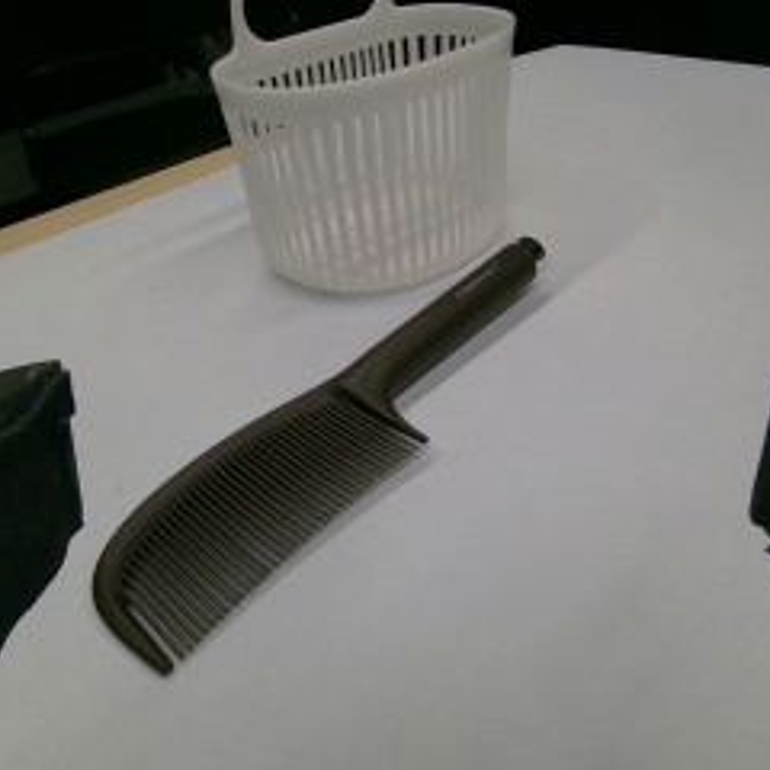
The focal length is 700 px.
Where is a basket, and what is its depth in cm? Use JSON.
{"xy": [364, 104], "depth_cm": 26.4}
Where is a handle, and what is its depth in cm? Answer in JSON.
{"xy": [434, 332], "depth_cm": 25.9}
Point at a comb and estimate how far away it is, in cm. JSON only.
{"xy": [258, 492], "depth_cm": 21.1}
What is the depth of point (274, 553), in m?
0.196
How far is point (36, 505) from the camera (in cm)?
8.1
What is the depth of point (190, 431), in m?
0.247
